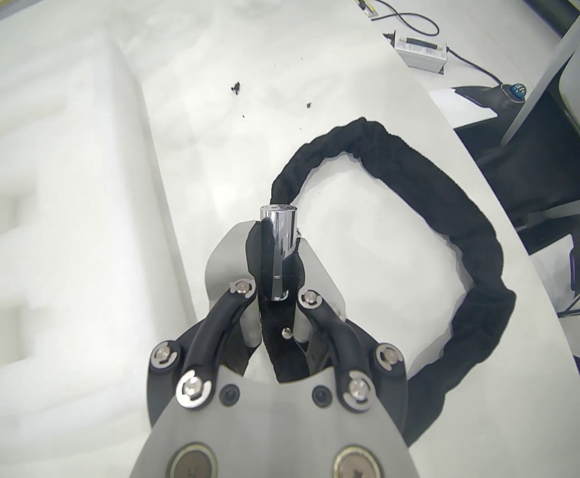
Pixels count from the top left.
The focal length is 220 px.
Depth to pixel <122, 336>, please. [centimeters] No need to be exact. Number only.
12
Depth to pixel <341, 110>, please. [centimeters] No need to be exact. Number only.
20
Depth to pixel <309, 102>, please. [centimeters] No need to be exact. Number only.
21
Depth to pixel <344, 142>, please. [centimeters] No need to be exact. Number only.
17
